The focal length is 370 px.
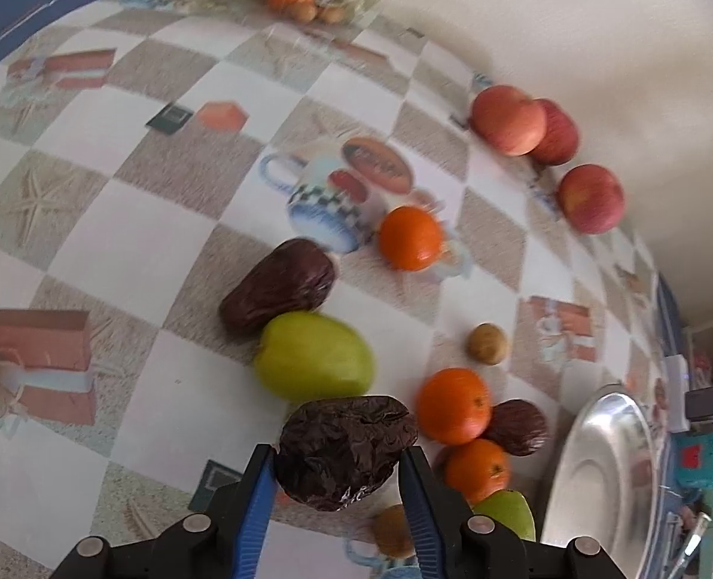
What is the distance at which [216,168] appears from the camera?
0.19 meters

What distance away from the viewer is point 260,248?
7.29 inches

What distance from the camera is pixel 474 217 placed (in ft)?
0.88

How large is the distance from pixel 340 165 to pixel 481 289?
0.412ft

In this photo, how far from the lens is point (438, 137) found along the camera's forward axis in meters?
0.29

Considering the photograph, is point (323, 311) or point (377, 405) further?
point (323, 311)

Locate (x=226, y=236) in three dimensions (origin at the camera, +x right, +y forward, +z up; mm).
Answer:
(-65, 179, 29)

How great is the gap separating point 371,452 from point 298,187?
0.15 meters

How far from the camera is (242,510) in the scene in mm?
74

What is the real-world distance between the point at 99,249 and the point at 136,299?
0.113ft

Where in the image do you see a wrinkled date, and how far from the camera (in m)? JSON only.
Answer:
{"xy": [346, 451], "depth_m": 0.107}

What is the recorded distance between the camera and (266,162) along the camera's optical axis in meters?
0.20

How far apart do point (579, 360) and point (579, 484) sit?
10.9cm

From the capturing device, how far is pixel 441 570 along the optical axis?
0.198ft

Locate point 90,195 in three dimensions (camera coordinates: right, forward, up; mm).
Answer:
(-136, 152, 57)

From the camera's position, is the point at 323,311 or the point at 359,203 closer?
the point at 323,311

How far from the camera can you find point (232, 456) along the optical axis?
0.14 meters

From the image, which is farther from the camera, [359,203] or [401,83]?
[401,83]
